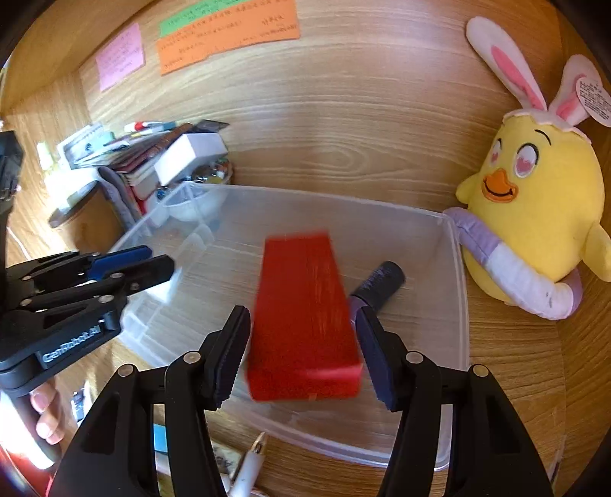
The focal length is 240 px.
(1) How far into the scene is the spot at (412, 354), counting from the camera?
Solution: 0.075 m
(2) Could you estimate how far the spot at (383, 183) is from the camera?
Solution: 0.271 m
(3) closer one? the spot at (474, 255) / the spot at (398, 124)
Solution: the spot at (474, 255)
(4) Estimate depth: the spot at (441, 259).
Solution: 0.154 m
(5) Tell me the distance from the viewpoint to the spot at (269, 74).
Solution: 0.211 m
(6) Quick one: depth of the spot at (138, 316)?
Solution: 0.186 m
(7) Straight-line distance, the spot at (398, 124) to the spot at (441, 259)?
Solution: 0.159 m
